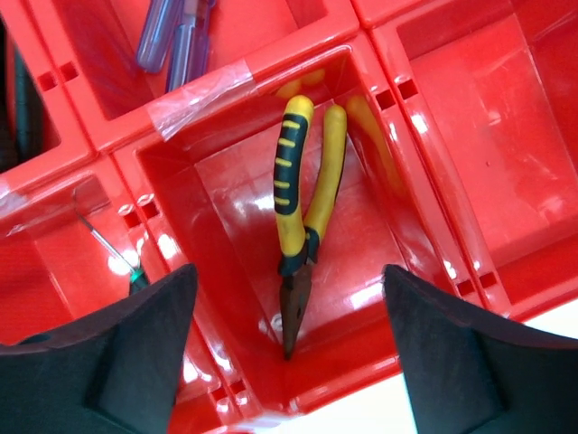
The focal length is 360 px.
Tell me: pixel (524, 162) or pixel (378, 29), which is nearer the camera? pixel (378, 29)
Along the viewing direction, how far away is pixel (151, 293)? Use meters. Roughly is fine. about 0.11 metres
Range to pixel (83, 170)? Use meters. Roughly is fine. about 0.15 metres
